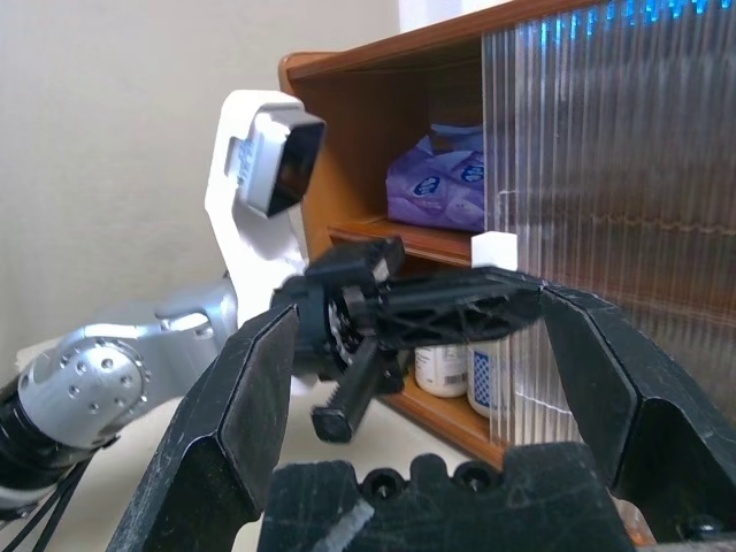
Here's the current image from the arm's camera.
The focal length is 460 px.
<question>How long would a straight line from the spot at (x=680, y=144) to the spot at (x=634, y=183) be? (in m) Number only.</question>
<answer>0.024</answer>
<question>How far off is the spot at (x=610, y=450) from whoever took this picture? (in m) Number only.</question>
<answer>0.074</answer>
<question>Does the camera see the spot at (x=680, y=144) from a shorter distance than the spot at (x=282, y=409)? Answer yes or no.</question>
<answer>No</answer>
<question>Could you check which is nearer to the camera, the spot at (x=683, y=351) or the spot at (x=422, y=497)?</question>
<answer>spot at (x=422, y=497)</answer>
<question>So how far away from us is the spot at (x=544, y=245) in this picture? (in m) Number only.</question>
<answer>0.248</answer>
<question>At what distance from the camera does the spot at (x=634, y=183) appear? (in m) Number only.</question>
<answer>0.211</answer>
